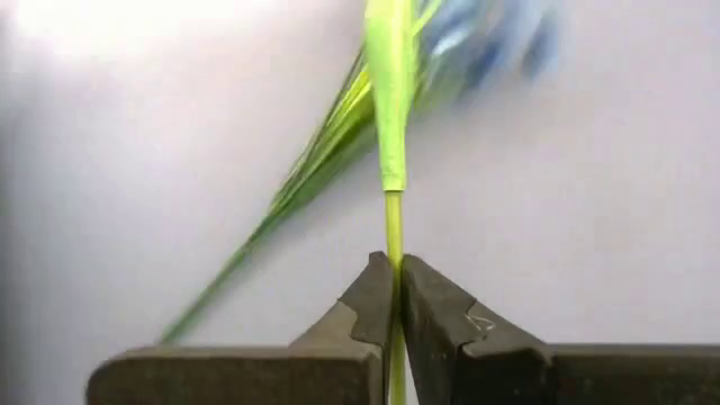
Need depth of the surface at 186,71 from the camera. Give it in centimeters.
Its depth is about 23.0 centimeters.
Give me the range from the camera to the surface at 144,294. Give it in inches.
The camera is 7.8 inches from the surface at 144,294.
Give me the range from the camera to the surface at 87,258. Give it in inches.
8.0 inches, roughly.
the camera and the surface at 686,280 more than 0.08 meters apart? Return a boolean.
true
